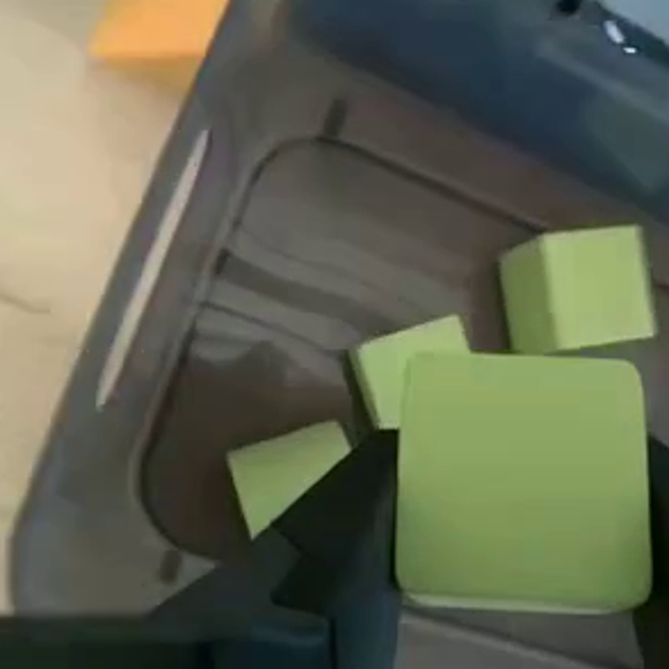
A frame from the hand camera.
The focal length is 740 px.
viewer distance to the light green block at (521, 537): 0.084 m.
the light green block at (521, 537) est. width: 0.029 m.
